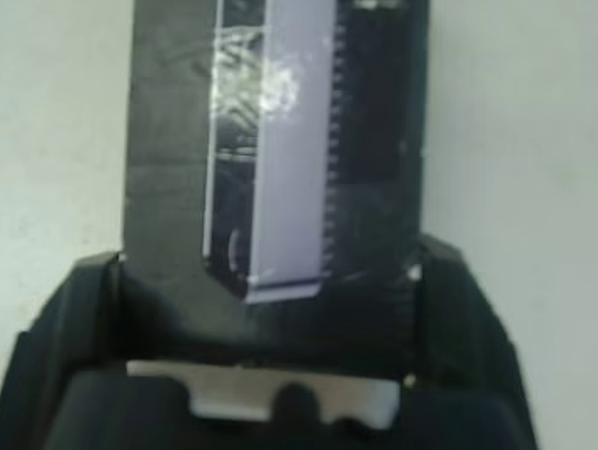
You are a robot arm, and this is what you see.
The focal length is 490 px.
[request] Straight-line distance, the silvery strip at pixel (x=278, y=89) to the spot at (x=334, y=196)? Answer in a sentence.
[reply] It's about 2.3 centimetres.
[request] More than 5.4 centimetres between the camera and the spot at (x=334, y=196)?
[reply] Yes.
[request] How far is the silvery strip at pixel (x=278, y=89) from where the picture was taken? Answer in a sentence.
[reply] I'd estimate 9.8 centimetres.
